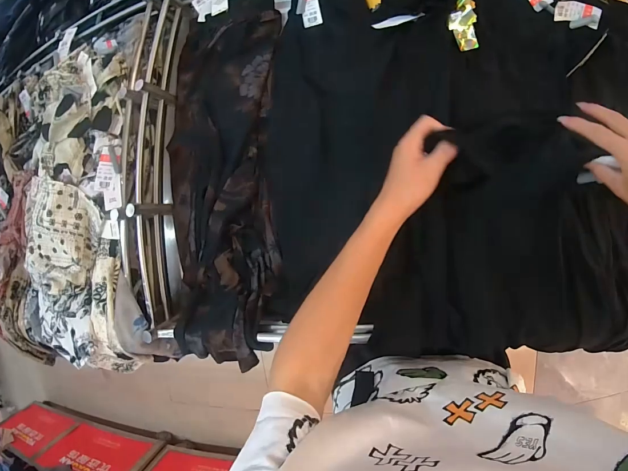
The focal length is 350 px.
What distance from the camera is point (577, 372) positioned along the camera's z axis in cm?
119.7

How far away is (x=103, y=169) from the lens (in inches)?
24.24

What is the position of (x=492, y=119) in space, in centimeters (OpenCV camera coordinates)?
(29.2, -20.6, 51.8)

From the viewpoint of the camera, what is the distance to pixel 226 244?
2.219 feet

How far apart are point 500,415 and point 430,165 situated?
0.29m

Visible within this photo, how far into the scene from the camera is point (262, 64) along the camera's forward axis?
639 mm

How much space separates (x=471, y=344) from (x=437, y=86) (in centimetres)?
43.8

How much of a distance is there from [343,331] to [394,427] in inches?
4.65

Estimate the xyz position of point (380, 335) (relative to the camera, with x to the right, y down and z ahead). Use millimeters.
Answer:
(109, 169, 568)

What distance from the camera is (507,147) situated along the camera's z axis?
0.51 metres

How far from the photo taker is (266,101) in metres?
0.65

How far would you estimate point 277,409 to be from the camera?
0.30 m

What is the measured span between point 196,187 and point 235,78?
22.8 cm

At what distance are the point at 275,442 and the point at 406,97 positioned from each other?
0.53 metres

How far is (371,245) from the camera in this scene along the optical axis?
386mm

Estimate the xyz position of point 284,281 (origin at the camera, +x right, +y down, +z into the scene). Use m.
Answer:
(-0.054, 0.080, 0.628)

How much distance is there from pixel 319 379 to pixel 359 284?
11.2 cm

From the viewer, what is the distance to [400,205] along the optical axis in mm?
394
